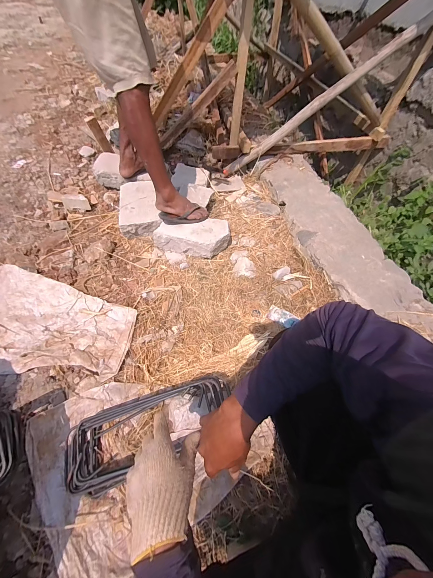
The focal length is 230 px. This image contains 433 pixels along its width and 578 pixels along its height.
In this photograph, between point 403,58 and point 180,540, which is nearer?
point 180,540

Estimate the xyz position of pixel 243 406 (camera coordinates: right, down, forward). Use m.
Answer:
(0.038, 0.165, 0.324)

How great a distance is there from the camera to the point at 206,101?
4.257 ft

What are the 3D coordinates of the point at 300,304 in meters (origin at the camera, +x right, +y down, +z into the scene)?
(0.322, 0.058, 0.877)

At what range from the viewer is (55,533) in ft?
1.848

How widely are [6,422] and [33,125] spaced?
237.2 cm

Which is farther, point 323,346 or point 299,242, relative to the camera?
point 299,242

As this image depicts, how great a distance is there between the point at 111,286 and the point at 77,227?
45.3 cm

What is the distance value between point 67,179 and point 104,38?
0.974 metres

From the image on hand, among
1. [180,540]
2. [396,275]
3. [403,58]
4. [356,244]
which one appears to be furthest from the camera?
[403,58]

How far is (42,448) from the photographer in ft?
2.126

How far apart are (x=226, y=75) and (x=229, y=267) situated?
105.8cm

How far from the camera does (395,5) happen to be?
145.0cm

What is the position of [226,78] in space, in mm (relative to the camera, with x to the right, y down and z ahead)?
(56, -1130, 1237)

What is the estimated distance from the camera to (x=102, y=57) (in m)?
0.714

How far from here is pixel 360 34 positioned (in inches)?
68.02

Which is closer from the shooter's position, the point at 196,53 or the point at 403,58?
the point at 196,53

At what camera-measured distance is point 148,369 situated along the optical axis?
775 millimetres

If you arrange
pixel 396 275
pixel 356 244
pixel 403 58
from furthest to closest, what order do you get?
pixel 403 58 > pixel 356 244 > pixel 396 275

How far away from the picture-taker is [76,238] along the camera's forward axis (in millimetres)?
1126

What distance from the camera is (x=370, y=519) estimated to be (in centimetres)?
17.4

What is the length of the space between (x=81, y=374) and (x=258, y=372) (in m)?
0.728

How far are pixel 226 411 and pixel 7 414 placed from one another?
2.002 feet
